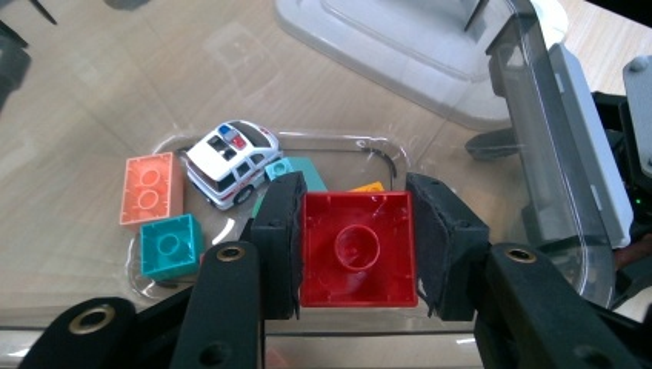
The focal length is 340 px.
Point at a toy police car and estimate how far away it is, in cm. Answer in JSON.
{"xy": [231, 154], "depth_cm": 20.7}
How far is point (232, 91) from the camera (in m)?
0.277
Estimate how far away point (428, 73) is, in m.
0.278
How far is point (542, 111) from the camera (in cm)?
12.9
